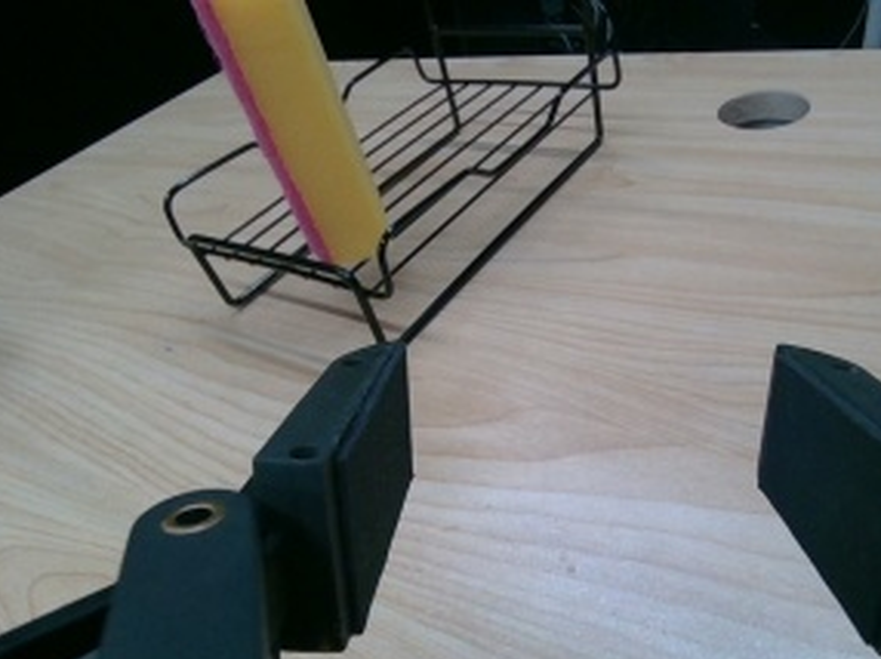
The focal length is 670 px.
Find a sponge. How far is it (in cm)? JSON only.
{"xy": [263, 38], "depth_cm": 21.4}
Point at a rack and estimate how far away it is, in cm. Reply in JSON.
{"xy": [482, 124], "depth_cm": 44.1}
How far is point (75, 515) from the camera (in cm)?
25.3
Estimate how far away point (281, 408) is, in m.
0.274
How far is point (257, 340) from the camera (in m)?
0.314
